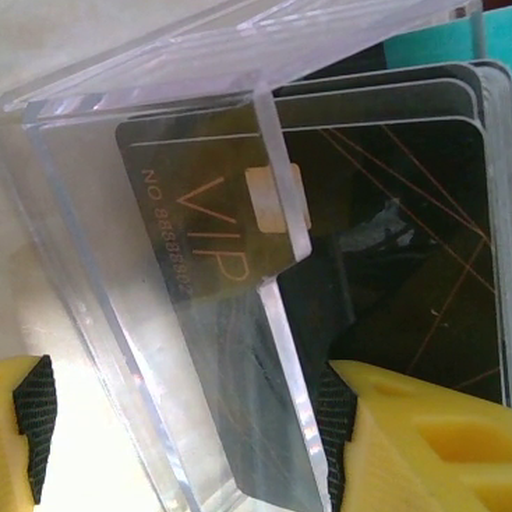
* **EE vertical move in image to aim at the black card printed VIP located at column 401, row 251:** Up.
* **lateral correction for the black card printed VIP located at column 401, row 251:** Right by 1.1 inches.
